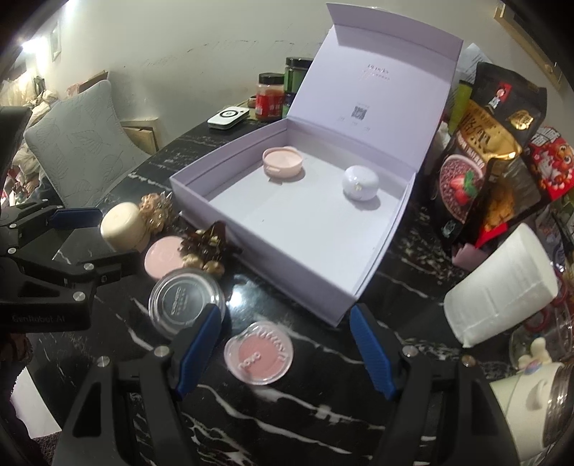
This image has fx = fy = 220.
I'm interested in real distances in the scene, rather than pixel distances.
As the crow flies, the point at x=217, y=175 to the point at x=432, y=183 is 322 mm.
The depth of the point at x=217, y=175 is 271 mm.
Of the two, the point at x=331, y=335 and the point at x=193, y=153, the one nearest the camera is the point at x=331, y=335.
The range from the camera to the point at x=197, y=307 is 161 mm.
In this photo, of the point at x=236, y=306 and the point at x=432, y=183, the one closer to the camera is the point at x=236, y=306.
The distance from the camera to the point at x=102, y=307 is 175 mm.
